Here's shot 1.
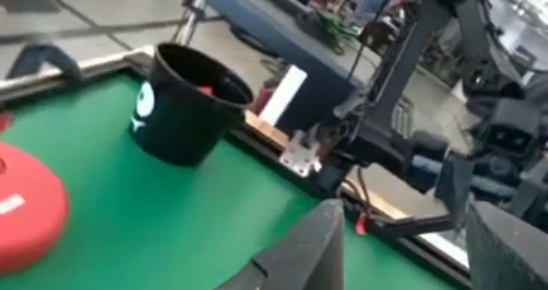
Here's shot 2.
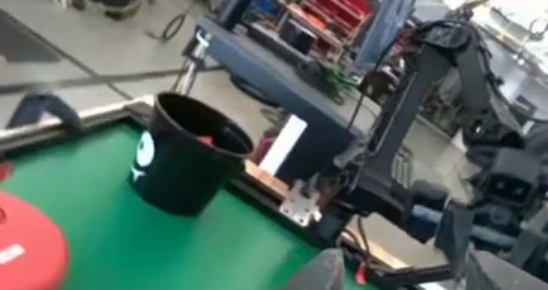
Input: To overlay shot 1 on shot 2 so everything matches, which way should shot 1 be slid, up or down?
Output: down
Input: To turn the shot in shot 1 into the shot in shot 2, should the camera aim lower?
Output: no
